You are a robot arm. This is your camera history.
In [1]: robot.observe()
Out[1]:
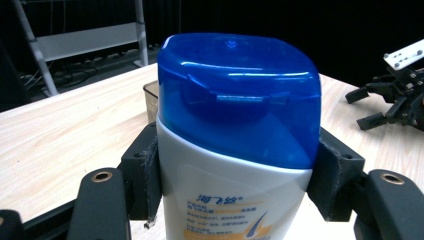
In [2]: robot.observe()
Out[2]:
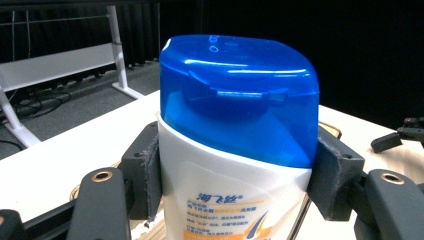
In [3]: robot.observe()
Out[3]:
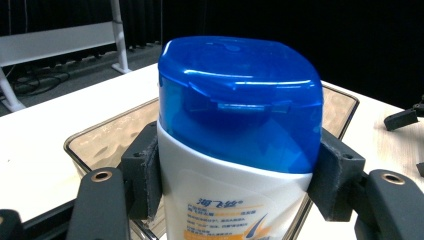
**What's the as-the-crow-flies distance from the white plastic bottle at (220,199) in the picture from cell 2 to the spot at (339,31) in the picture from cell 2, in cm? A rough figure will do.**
~95 cm

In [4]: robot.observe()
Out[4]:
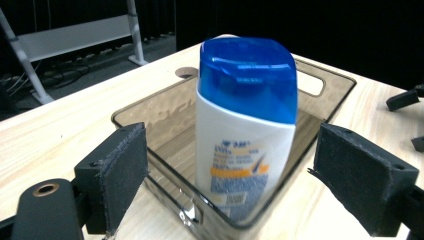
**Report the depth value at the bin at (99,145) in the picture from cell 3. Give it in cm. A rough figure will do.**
Estimated at 17 cm.

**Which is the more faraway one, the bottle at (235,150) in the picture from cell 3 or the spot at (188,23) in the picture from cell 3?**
The spot at (188,23) in the picture from cell 3 is deeper.

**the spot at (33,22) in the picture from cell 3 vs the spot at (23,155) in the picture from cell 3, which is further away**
My answer is the spot at (33,22) in the picture from cell 3.

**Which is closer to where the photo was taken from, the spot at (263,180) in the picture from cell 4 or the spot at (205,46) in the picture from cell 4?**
The closer one is the spot at (205,46) in the picture from cell 4.

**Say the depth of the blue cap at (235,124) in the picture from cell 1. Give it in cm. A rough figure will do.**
Depth: 6 cm.

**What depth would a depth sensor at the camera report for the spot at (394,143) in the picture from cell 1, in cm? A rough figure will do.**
38 cm, roughly.

